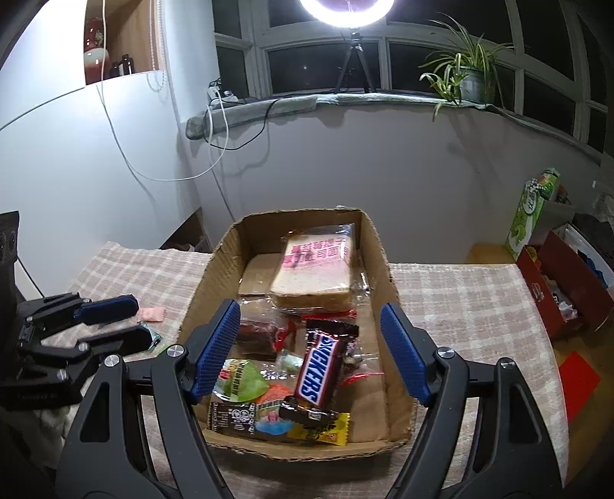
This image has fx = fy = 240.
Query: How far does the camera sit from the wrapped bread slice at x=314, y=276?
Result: Approximately 9.0 inches
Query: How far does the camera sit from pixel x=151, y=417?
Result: Approximately 5.6 inches
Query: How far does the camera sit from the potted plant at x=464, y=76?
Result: Approximately 13.2 inches
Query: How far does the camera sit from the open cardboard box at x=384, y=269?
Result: Approximately 8.1 inches
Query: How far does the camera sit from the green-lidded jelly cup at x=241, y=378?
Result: Approximately 6.3 inches
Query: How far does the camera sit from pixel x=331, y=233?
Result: Approximately 10.8 inches
